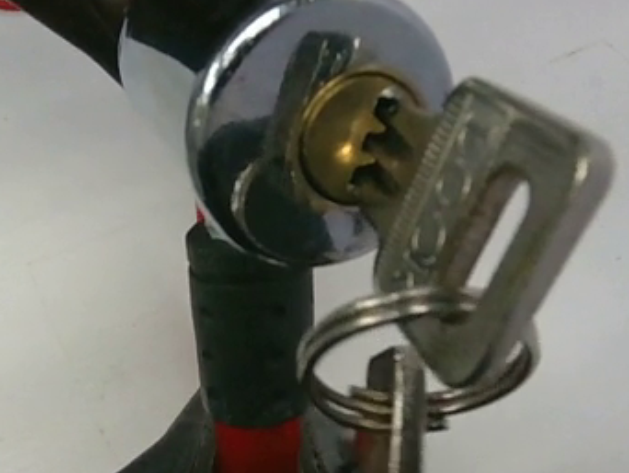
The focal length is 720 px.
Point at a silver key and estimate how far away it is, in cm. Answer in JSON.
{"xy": [495, 142], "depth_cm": 6.5}
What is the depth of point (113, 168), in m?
0.344
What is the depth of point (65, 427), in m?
0.272
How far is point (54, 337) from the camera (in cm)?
29.3
